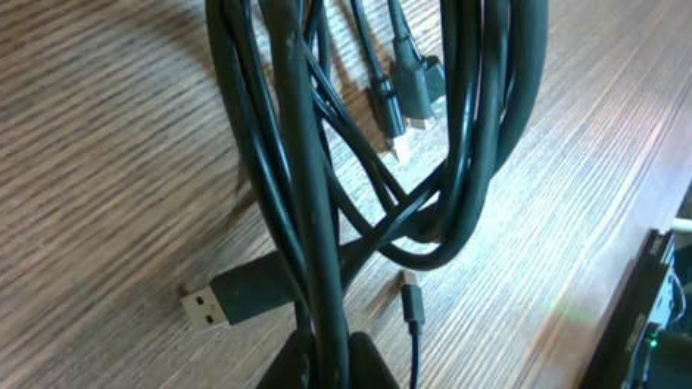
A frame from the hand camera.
From the viewpoint of this photo, the point at x=50, y=229 is 11.2 cm away.
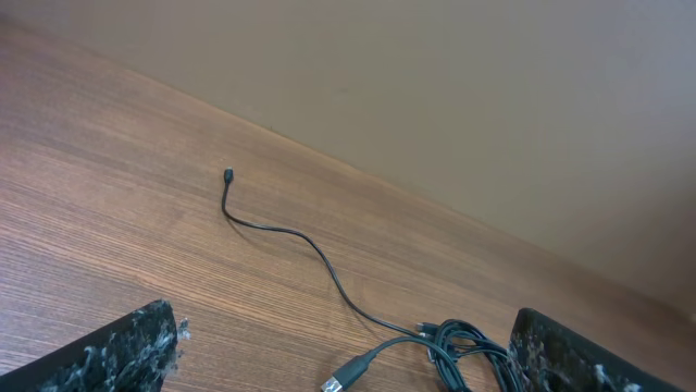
From the viewpoint of this photo, the point at x=475, y=45 is 53.6 cm away.
